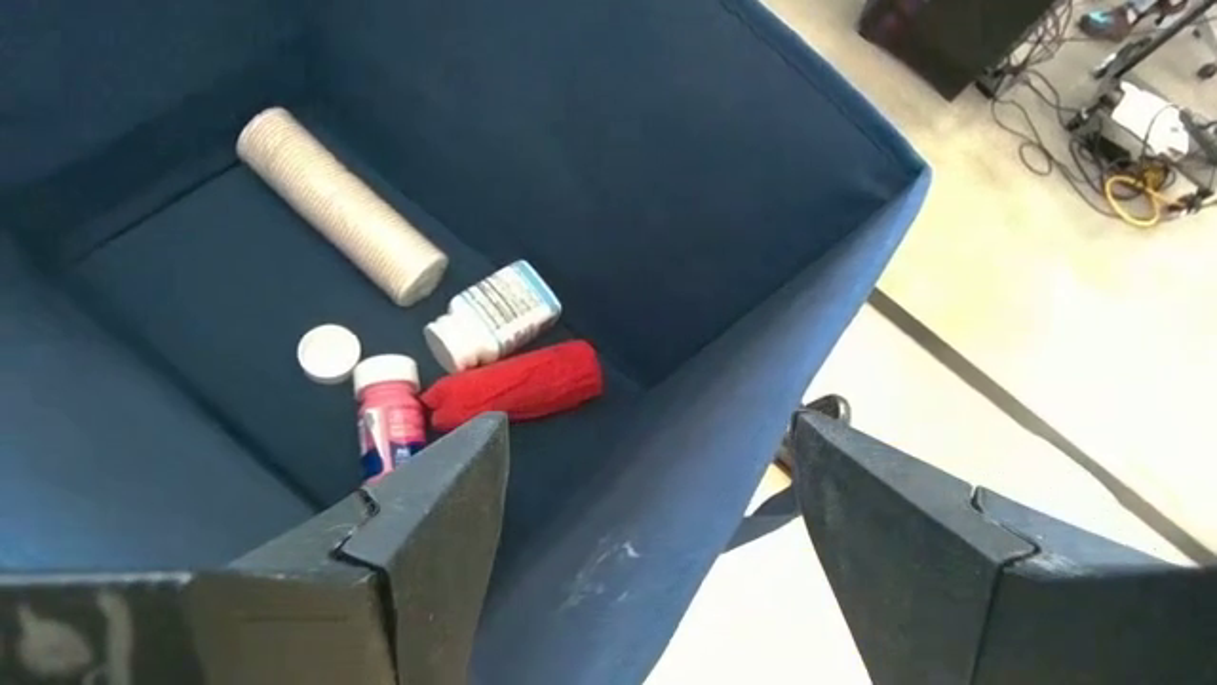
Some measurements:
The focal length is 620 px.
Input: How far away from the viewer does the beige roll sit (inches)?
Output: 15.8in
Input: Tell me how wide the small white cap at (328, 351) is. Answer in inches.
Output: 1.4in
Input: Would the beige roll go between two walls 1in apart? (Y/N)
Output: N
